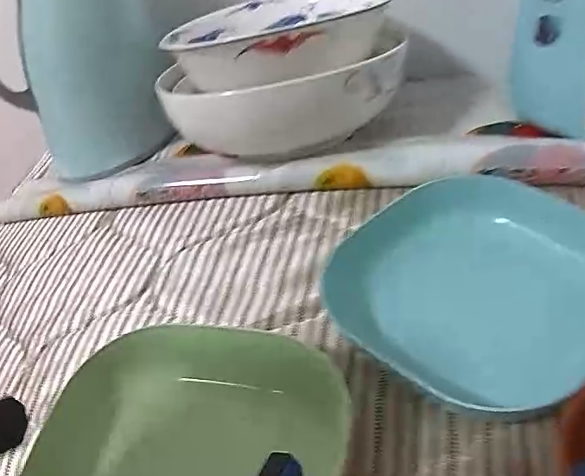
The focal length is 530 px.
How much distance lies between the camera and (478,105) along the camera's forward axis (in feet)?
1.414

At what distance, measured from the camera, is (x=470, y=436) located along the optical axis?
206mm

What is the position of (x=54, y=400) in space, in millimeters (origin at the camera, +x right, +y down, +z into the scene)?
(-145, 86, 282)

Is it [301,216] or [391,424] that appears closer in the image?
[391,424]

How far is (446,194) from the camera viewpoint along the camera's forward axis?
30.0 centimetres

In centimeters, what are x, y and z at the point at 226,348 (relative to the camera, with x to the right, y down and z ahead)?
(-3.1, 5.0, 24.3)

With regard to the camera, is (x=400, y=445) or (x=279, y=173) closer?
(x=400, y=445)

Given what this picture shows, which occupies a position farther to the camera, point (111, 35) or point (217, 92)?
point (111, 35)

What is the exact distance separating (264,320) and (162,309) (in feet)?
0.232

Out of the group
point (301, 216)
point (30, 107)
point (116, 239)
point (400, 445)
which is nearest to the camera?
point (400, 445)

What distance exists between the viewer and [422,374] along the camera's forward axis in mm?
230

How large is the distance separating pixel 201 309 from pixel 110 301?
7.3 cm

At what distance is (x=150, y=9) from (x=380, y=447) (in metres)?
0.481

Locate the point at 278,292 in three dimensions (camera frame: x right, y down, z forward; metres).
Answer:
(-0.008, 0.031, 0.302)

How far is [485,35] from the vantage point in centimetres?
46.0

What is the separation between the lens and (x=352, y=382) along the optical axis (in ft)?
0.798

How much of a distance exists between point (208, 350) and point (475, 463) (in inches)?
5.22

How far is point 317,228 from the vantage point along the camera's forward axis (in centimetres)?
33.8

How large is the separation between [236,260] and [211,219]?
5.3cm

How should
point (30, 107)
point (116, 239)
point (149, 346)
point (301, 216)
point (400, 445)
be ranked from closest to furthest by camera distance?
point (400, 445), point (149, 346), point (301, 216), point (116, 239), point (30, 107)

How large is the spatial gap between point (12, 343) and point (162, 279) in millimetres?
122

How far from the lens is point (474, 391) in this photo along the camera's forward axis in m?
0.216

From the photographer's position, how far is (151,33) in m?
0.450
